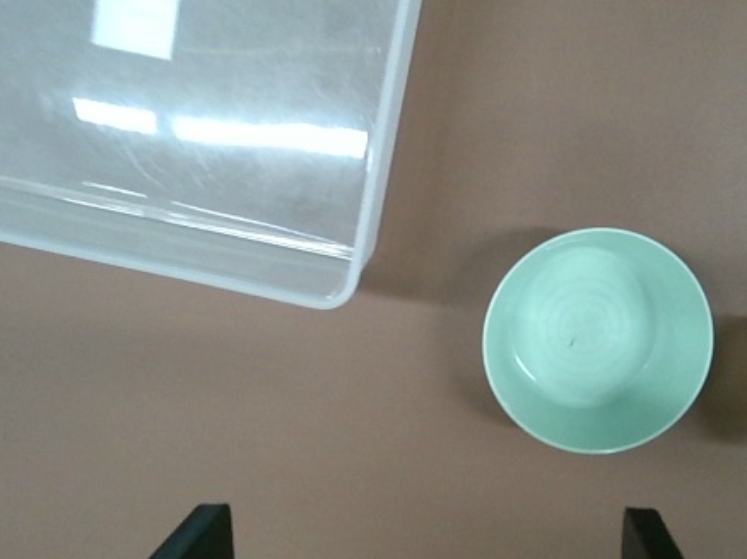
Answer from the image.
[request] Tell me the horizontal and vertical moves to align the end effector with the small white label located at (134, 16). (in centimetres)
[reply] Shift 17 cm left and 20 cm up.
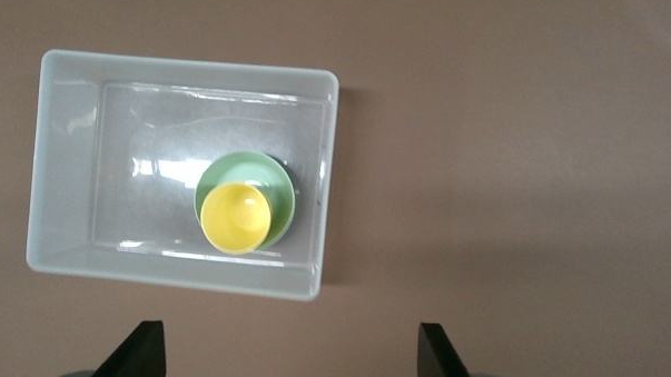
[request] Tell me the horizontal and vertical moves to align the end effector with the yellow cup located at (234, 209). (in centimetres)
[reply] Shift 8 cm left and 1 cm up.
